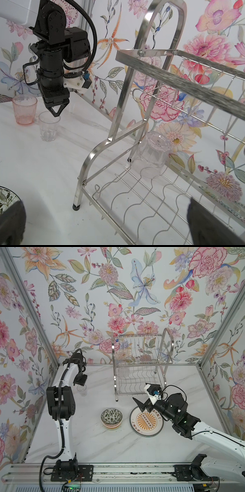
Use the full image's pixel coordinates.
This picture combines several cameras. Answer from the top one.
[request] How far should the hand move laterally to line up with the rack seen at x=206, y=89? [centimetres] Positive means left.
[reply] -9.9
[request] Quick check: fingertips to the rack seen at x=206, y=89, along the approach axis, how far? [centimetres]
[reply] 8.7
